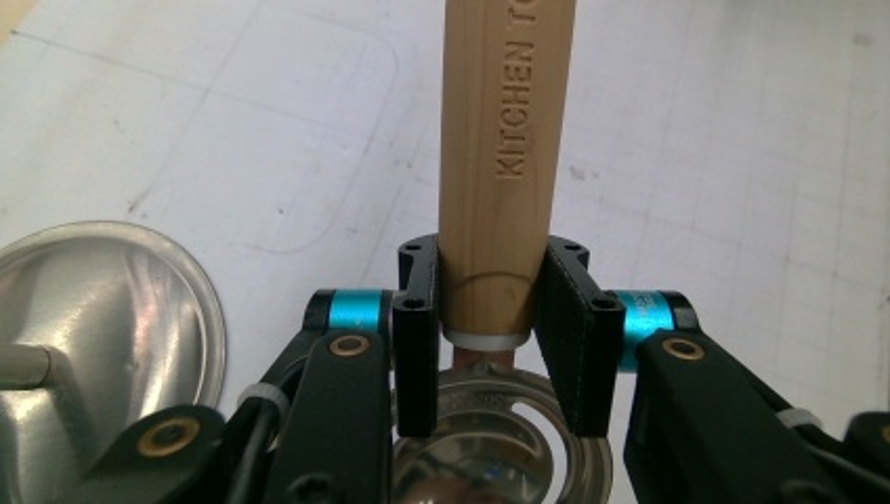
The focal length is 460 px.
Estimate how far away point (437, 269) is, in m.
0.092
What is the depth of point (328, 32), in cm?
27.2
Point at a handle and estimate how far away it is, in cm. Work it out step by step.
Location: (506, 135)
Endpoints: (440, 170), (556, 177)
Size in the image = √((556 − 440)² + (177 − 170)²) = 116 px
Physical size ≈ 2.2 cm
Distance = focal length × physical size / size in the image = 460 × 2.2 / 116 = 8.7 cm
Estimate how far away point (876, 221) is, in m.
0.236
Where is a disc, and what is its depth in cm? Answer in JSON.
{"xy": [99, 324], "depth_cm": 21.1}
